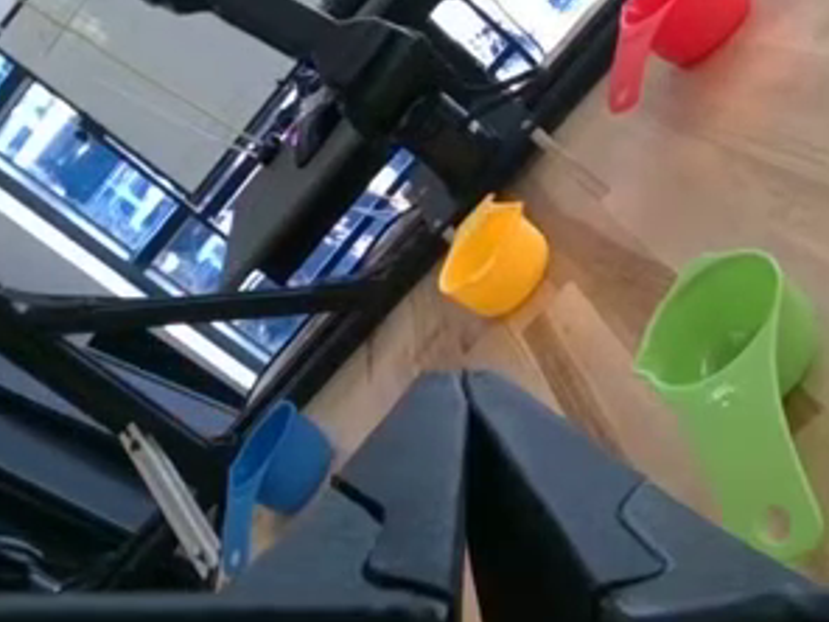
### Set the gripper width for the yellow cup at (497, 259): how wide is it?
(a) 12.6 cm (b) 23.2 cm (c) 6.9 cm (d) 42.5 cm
c

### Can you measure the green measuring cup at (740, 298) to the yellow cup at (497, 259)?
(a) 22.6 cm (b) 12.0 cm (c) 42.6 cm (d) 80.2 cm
a

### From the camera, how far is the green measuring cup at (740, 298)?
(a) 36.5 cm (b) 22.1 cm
a

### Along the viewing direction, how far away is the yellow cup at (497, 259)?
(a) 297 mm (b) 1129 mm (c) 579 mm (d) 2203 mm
c

